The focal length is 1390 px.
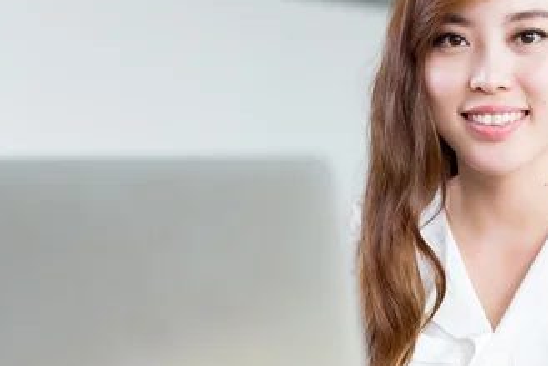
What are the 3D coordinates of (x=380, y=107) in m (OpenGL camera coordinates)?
(0.14, 0.10, -1.85)

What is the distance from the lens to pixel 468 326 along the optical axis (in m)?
1.67

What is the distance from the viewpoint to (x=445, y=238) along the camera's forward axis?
5.87 ft

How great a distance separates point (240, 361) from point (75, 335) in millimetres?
144

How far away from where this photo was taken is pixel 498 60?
1.65m

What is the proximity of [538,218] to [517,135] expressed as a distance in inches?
5.1

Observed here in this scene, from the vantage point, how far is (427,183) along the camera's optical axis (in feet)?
6.06

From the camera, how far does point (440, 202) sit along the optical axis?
183 centimetres

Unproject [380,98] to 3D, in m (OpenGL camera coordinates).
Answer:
(0.14, 0.11, -1.84)

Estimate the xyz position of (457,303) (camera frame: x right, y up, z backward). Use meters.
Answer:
(0.23, -0.15, -1.71)

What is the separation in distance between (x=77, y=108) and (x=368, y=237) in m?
3.32

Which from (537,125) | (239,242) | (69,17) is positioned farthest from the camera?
(69,17)

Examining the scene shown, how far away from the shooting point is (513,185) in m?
1.74

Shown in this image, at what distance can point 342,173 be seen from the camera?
19.0ft

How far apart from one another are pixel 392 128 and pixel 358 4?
159 inches

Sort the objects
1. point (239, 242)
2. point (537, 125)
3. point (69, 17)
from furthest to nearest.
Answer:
point (69, 17) → point (537, 125) → point (239, 242)

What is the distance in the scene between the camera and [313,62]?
5.68m

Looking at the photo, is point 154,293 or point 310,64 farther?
point 310,64

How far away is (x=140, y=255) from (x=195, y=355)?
0.07 m

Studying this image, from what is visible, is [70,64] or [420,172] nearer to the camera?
[420,172]

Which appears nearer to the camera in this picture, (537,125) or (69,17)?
(537,125)

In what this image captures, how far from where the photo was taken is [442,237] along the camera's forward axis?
1805mm

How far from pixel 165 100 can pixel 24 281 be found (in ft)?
14.2
